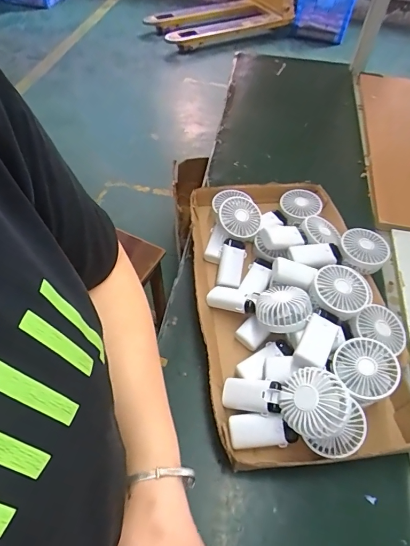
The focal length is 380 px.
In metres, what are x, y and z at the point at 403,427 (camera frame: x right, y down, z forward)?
(0.278, 0.218, 0.535)

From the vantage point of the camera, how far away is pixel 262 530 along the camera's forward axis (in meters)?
0.50

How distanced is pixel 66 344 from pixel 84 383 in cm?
2.4

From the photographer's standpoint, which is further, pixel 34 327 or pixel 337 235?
pixel 337 235

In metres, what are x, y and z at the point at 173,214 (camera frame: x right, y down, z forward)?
(-0.153, -0.284, 1.838)

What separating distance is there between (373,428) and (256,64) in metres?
1.12

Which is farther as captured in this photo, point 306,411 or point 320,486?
point 320,486

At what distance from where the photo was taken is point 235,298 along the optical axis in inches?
25.47

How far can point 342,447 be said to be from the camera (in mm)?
525

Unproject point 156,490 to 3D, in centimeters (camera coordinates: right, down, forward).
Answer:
(-3.6, 16.2, 28.4)

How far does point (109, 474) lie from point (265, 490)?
37.9cm

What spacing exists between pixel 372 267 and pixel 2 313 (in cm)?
64.4

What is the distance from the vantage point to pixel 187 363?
0.63 meters

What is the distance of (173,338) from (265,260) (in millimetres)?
228

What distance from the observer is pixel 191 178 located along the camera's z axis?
5.051 ft

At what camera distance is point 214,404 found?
54.9cm

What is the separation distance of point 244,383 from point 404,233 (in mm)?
501

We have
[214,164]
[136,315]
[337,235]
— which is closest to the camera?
[136,315]

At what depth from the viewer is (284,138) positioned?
1.03 metres

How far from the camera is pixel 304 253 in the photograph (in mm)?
696

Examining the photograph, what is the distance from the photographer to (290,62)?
1.29 meters

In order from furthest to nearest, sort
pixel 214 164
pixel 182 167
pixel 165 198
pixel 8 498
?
1. pixel 165 198
2. pixel 182 167
3. pixel 214 164
4. pixel 8 498

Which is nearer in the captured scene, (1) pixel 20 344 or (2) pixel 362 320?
(1) pixel 20 344
